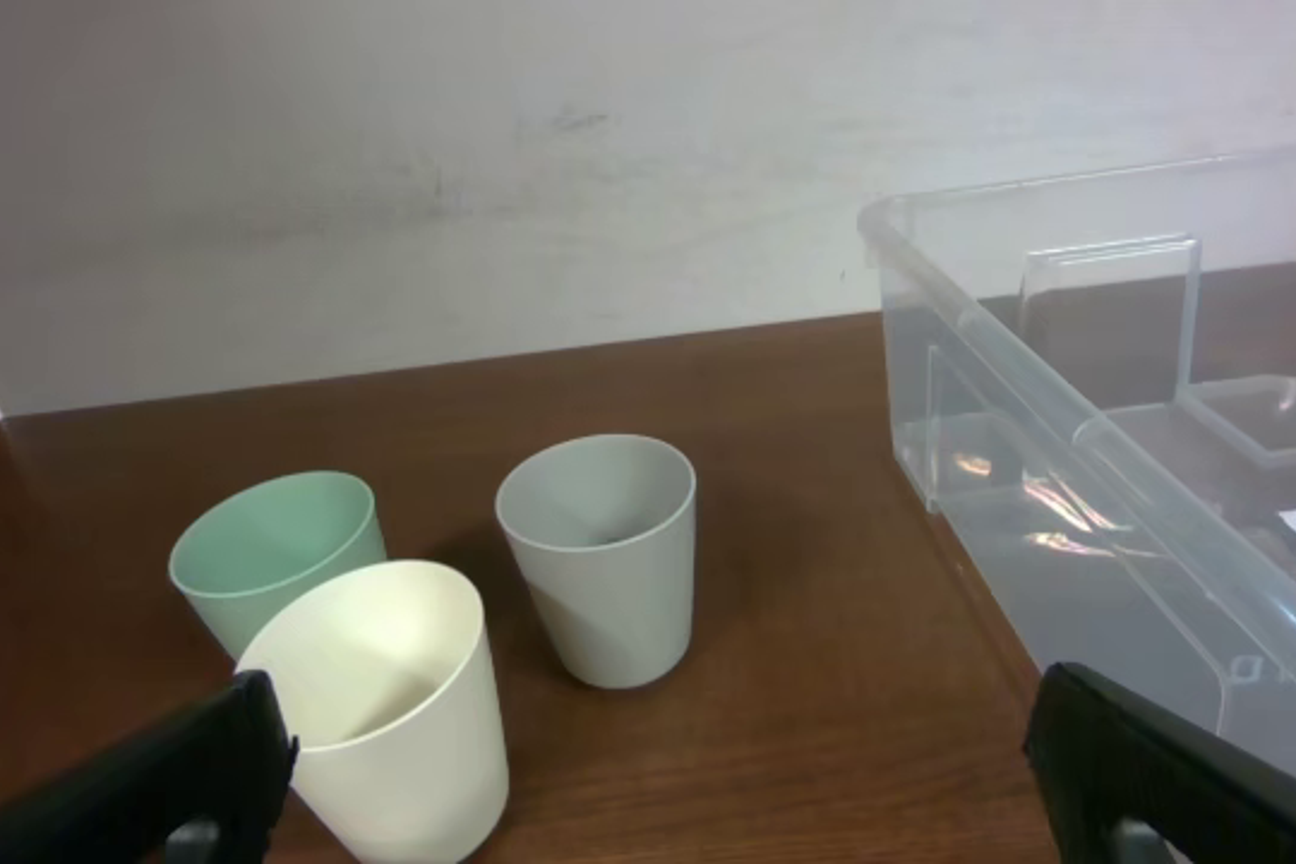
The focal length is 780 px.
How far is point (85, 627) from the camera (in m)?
0.396
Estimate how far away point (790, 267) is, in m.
0.608
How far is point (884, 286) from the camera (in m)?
0.385
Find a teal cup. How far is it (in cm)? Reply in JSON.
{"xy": [289, 536], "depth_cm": 33.7}
